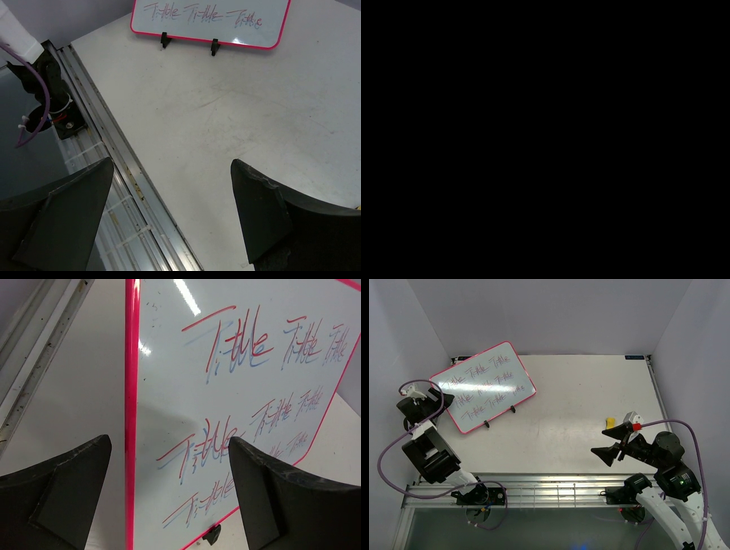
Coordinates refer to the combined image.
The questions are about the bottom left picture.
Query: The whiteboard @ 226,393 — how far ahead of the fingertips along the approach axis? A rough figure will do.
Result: 0.05 metres in the pointing direction.
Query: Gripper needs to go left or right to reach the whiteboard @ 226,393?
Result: Hmm, right.
